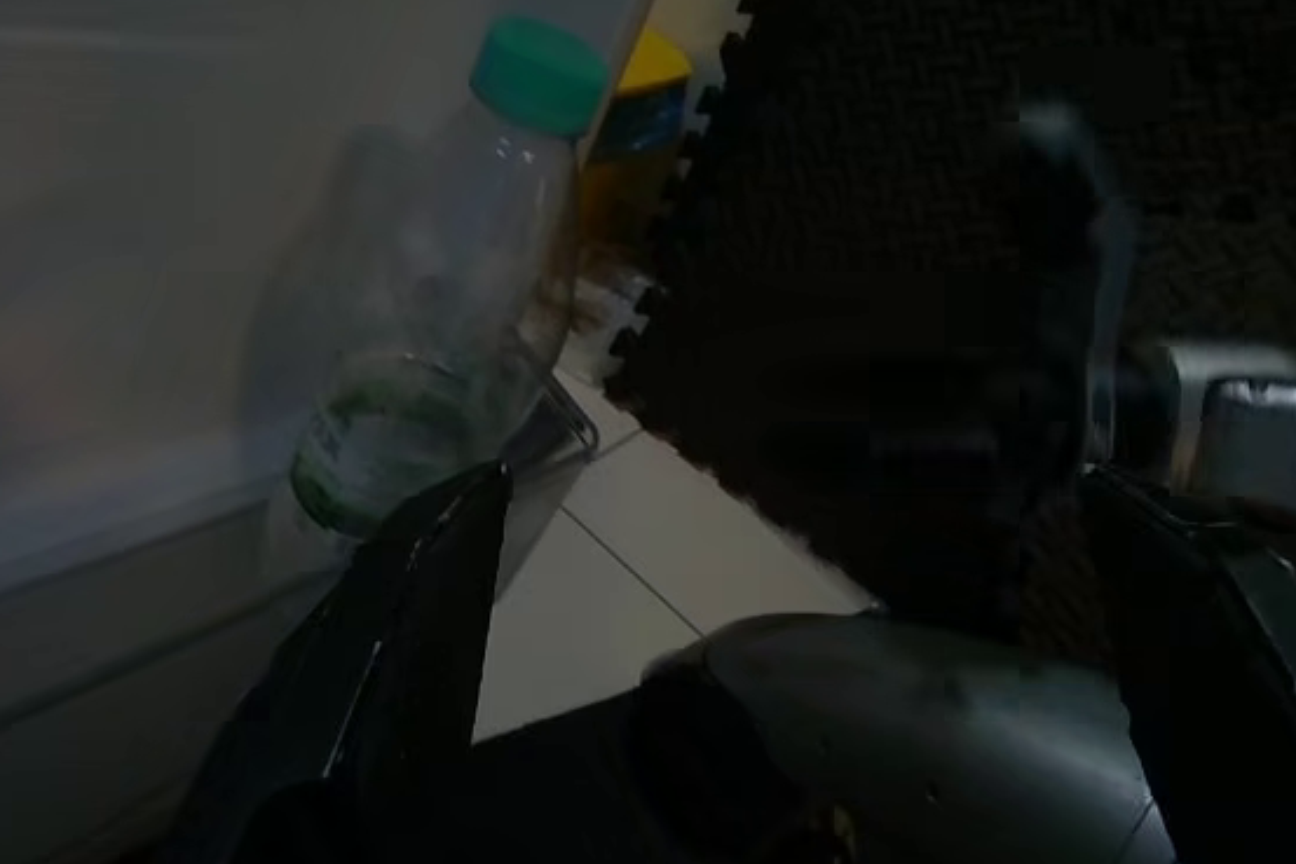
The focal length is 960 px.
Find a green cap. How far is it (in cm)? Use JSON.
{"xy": [540, 78], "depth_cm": 24.1}
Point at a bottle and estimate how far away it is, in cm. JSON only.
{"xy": [455, 326], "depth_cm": 28.6}
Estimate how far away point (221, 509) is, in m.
0.33
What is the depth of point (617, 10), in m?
0.32
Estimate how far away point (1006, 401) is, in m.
0.30
